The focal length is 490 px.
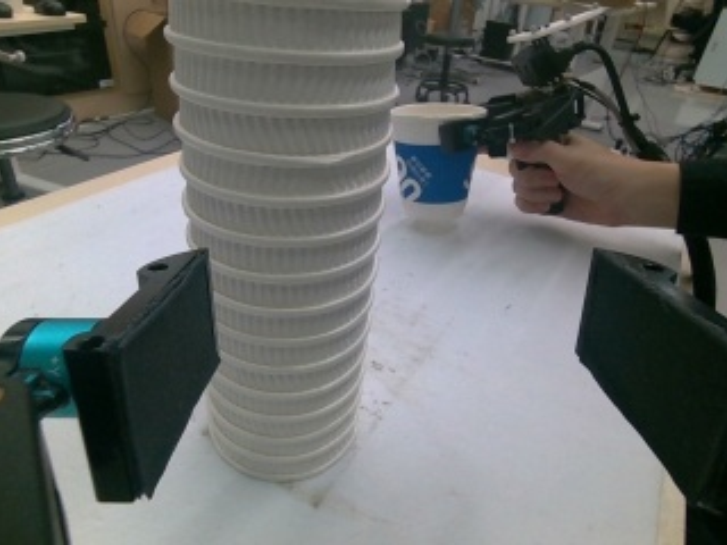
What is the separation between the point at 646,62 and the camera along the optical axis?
4.588 meters

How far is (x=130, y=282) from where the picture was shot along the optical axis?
0.363 m

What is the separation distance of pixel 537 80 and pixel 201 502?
0.395 metres

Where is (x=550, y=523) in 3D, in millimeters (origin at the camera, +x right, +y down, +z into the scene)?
(89, 119, 234)

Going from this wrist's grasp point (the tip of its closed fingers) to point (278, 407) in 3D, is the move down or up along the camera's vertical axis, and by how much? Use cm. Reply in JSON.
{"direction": "down", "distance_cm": 5.1}

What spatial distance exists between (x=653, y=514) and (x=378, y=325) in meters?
0.187

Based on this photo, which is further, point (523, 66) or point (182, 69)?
point (523, 66)

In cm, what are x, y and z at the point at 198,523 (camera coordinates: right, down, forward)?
(-7.4, 11.2, 21.8)

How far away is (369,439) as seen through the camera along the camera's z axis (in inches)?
10.45

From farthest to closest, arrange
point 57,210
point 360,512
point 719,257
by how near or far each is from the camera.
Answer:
point 719,257
point 57,210
point 360,512

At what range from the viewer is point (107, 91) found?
2594 millimetres

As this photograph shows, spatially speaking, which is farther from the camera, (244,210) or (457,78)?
(457,78)

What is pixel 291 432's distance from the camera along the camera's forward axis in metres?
0.221

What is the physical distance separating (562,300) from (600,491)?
0.563 feet

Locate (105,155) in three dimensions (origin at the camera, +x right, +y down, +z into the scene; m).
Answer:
(-1.155, -0.524, 2.177)

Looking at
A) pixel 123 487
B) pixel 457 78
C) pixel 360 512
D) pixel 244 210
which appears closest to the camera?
pixel 123 487

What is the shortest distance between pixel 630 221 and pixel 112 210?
1.562ft

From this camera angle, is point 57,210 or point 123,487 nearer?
point 123,487

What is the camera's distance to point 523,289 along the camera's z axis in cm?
40.2

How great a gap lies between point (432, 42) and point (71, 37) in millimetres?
2262

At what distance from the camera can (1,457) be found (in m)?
0.052

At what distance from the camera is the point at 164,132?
8.222ft

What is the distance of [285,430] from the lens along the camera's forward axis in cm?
21.9

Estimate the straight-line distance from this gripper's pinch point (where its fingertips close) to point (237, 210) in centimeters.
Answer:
7.5

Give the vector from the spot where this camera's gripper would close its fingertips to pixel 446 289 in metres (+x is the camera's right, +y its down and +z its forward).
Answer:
(0.058, 0.006, 0.279)

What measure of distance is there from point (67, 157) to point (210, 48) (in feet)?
7.843

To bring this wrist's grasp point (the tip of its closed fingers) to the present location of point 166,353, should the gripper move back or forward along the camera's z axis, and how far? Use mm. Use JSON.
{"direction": "back", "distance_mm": 33}
